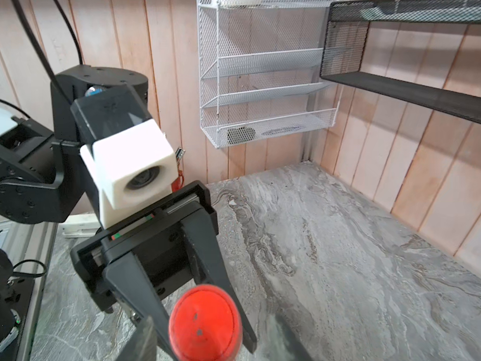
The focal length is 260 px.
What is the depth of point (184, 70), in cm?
63.0
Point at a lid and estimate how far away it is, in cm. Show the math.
Position in the image: (205, 327)
Opposite edges: (168, 329), (242, 329)
Span in pixels = 242 − 168 = 74 px
Actual span ≈ 3.3 cm
Depth = focal length × actual span ÷ span in pixels = 260 × 3.3 ÷ 74 = 11.6 cm
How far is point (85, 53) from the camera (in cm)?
54.7
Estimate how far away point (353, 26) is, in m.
0.543
